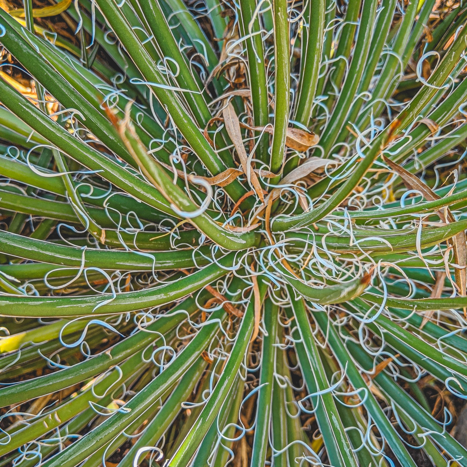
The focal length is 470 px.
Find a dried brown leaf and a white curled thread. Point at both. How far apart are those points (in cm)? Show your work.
Dried brown leaf: at (240, 147), depth ~ 30.4 cm
White curled thread: at (85, 331), depth ~ 29.4 cm
Difference in the image plane ~ 15.4 cm
Depth difference = 30.4 - 29.4 = 1.0 cm
Total distance = sqrt(difference in the image plane**2 + depth difference**2) = sqrt(15.4**2 + 1.0**2) = 15.4 cm
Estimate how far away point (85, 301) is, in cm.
24.7
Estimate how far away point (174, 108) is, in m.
0.27
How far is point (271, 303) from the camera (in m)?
0.36
